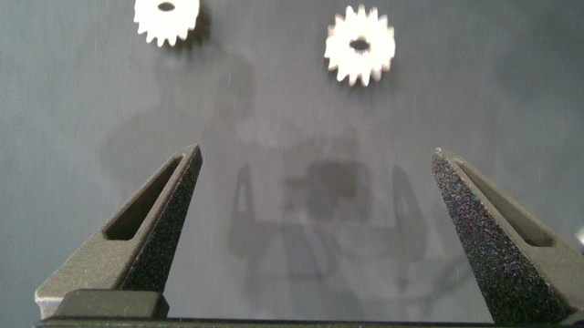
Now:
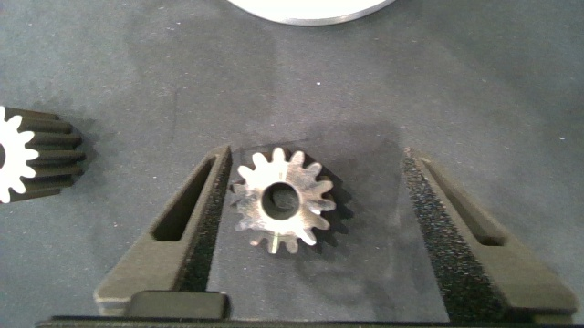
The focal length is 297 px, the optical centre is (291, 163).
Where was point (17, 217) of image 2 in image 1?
[159, 69]
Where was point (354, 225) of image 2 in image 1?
[398, 86]
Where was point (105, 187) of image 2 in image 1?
[225, 51]
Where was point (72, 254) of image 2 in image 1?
[195, 97]
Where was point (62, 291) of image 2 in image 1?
[185, 123]
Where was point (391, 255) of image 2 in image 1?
[422, 109]
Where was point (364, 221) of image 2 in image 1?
[405, 84]
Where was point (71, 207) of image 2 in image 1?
[199, 64]
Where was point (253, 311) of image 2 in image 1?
[323, 144]
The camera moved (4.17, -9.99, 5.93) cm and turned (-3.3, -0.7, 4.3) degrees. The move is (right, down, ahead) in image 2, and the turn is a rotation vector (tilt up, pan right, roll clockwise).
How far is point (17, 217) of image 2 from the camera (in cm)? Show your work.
Same point in image 1: (159, 69)
Lens distortion: small
With the camera's turn undone = (159, 69) rotated by (3.3, 0.7, -4.3) degrees = (153, 61)
Shift in y = 61 - 217 = -156 px
Pixels from centre = 61 - 163 = -102 px
Depth = (focal length × move down - pixels from centre × move ahead) / shift = (297 × (-9.99) - (-102) × 5.93) / (-156) = (-2967.03 - (-604.86)) / (-156) = -2362.17 / (-156) = 15.1 cm
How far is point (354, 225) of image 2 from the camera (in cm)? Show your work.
Same point in image 1: (398, 86)
Lens distortion: small
With the camera's turn undone = (398, 86) rotated by (3.3, 0.7, -4.3) degrees = (397, 59)
Shift in y = 59 - 225 = -166 px
Pixels from centre = 59 - 163 = -104 px
Depth = (focal length × move down - pixels from centre × move ahead) / shift = (297 × (-9.99) - (-104) × 5.93) / (-166) = (-2967.03 - (-616.72)) / (-166) = -2350.31 / (-166) = 14.2 cm
